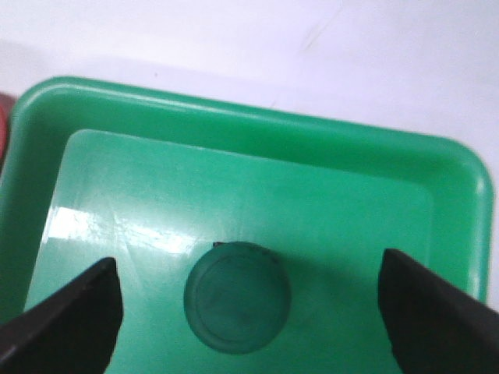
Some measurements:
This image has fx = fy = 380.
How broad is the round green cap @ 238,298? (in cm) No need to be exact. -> My estimate is 4 centimetres.
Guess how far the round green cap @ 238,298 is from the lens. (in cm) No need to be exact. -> Close to 14 centimetres.
